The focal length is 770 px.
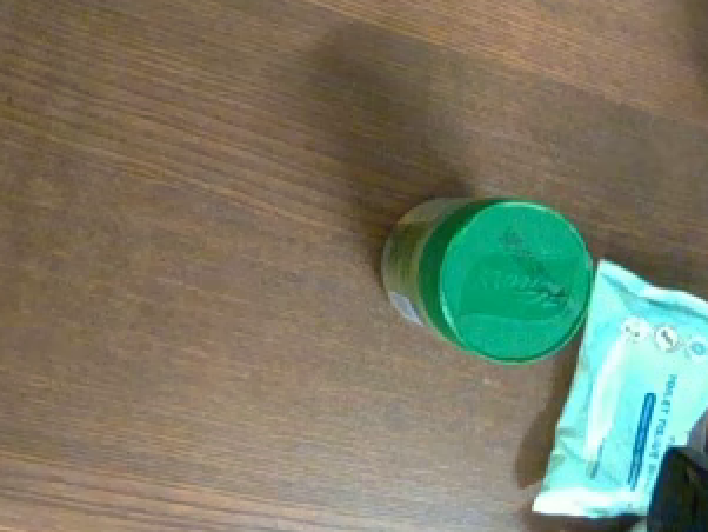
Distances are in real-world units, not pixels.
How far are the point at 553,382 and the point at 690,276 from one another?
3.76 inches

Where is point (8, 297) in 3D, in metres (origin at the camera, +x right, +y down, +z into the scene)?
(-0.162, 0.015, 0.344)

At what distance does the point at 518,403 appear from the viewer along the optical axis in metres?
0.412

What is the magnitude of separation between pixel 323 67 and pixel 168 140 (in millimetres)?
84

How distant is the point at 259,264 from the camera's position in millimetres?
372

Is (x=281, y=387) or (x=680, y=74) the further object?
(x=680, y=74)

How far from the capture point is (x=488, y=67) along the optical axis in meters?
0.393

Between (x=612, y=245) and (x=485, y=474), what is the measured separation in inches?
5.40

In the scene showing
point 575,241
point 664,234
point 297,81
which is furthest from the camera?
point 664,234

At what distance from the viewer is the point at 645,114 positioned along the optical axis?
1.367 feet

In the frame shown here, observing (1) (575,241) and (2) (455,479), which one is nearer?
(1) (575,241)

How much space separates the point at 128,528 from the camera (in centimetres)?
36.6

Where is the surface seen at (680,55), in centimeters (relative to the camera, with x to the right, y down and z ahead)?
(17.3, -11.3, 41.9)

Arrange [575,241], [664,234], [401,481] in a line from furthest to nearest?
[664,234], [401,481], [575,241]

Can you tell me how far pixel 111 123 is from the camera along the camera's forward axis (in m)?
0.349

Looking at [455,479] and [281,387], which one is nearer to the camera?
[281,387]

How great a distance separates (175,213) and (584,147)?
21.5cm

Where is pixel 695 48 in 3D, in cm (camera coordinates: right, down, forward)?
(18.1, -11.7, 42.0)

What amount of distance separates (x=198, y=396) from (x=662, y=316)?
0.765 ft

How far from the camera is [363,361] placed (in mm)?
389

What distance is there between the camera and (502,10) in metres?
0.392

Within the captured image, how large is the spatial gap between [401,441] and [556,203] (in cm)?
14.7

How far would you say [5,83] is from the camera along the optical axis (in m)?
0.335
